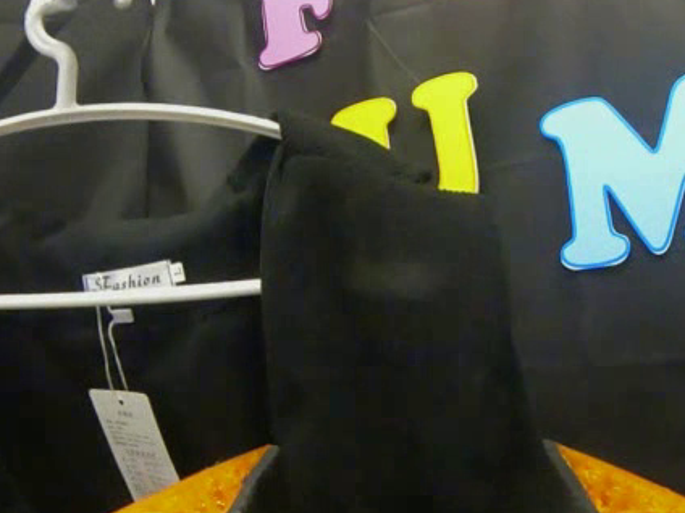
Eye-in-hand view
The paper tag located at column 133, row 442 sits 9in from the camera.
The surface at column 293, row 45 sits 40in from the camera.
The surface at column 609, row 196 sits 28in from the camera.
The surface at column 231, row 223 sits 9in from the camera.
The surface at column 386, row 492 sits 9in from the camera.
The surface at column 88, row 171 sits 44in from the camera.
